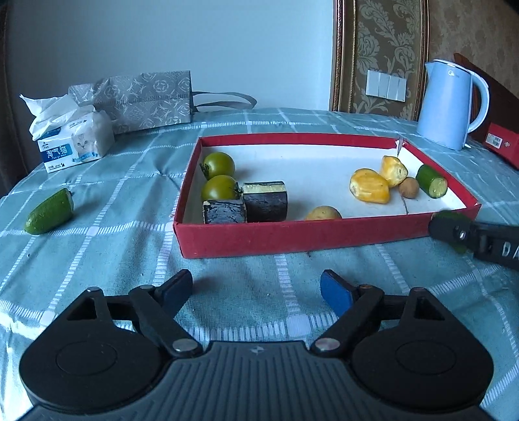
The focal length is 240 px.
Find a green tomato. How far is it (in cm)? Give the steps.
Position in the image: (217, 163)
Endpoints: (200, 167), (233, 162)
Span in the image = √((233 − 200)² + (167 − 162)²) = 33 px
Real span ≈ 3.6 cm
Depth = focal length × real span ÷ span in the image = 240 × 3.6 ÷ 33 = 26.2 cm
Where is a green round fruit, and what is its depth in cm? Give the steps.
Position in the image: (222, 187)
Endpoints: (202, 188), (238, 186)
Span in the image = √((238 − 202)² + (188 − 186)²) = 36 px
Real span ≈ 3.1 cm
Depth = focal length × real span ÷ span in the image = 240 × 3.1 ÷ 36 = 20.7 cm
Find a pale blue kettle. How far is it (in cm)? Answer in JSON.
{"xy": [444, 120], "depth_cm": 45.1}
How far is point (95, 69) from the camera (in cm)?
56.9
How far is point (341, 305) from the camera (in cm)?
11.0
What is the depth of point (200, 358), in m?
0.054
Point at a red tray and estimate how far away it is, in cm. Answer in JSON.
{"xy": [316, 165], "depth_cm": 30.4}
